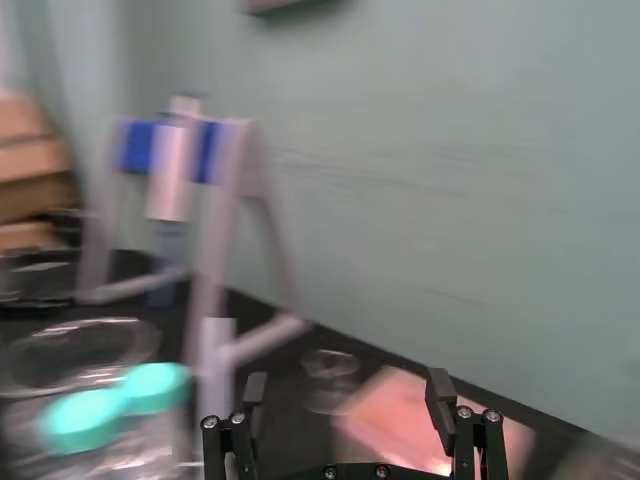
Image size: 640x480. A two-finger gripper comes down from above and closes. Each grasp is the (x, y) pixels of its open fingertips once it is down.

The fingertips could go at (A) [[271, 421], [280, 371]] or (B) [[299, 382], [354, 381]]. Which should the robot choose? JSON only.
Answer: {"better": "B", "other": "misses"}

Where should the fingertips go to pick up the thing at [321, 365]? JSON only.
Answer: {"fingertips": [[297, 385], [357, 385]]}

